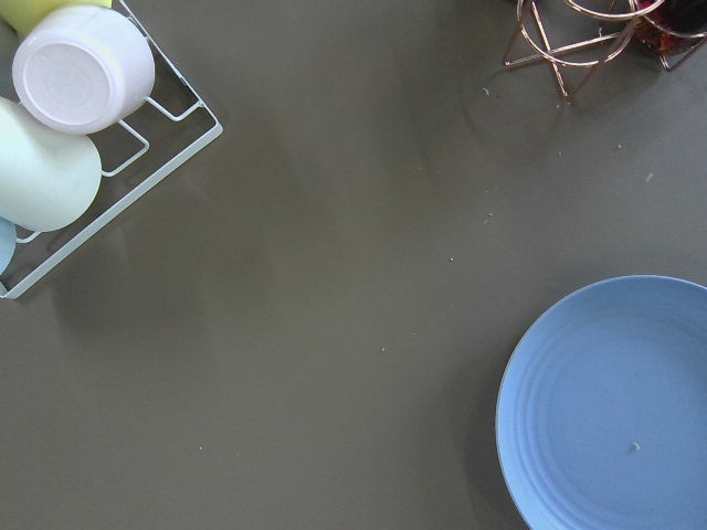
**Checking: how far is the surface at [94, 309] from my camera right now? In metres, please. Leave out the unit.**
0.423

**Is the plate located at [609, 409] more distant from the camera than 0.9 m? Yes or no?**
No

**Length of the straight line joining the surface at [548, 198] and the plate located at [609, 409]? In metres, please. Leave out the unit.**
0.171

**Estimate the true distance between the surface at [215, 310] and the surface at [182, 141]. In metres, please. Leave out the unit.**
0.147

